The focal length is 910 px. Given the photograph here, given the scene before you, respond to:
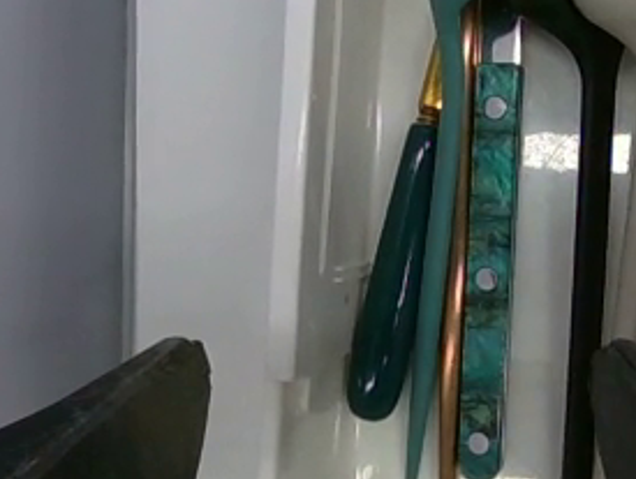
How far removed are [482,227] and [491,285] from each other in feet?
0.052

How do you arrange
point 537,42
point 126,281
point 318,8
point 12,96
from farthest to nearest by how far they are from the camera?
point 126,281, point 12,96, point 537,42, point 318,8

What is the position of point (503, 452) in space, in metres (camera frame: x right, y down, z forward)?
(0.052, 0.060, 0.250)

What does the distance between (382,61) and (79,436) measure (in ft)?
0.581

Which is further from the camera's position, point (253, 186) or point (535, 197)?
point (253, 186)

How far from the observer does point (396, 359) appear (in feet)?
0.826

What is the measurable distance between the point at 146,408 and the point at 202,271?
0.163m

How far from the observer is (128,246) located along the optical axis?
1.021 feet

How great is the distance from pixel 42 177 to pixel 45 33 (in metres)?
0.043

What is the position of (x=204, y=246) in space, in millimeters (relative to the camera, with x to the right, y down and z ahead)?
(-34, 2, 284)

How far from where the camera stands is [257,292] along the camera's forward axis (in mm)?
279

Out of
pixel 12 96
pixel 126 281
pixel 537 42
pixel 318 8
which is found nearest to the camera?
pixel 318 8

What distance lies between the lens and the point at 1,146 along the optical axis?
27.2 cm

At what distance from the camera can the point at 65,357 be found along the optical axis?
30.6 centimetres

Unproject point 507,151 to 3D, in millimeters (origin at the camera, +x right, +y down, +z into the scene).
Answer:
(51, -23, 238)

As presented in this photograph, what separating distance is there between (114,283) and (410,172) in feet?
0.420

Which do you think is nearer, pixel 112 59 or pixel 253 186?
pixel 253 186

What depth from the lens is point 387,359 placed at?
0.252 metres

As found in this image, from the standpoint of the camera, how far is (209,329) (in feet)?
0.931

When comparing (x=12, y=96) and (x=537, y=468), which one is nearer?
(x=537, y=468)

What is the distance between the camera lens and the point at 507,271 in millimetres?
242

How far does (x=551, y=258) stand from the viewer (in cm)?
24.5

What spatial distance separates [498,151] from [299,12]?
67 mm
